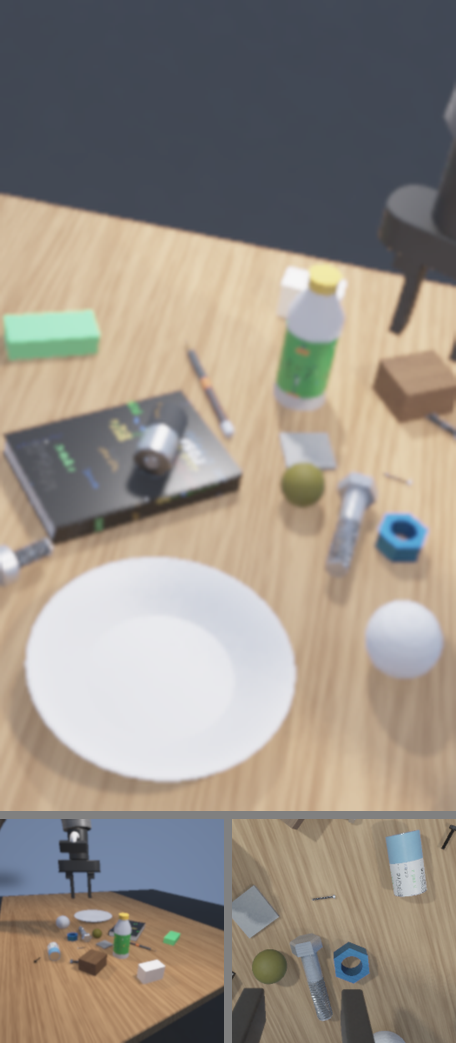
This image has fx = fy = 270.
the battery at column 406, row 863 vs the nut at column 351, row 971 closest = battery
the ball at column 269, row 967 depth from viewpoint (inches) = 11.2
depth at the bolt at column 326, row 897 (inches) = 11.7
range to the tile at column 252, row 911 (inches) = 11.7
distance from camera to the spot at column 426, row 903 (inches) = 12.1
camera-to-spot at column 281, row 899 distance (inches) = 11.8
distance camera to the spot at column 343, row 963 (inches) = 12.9
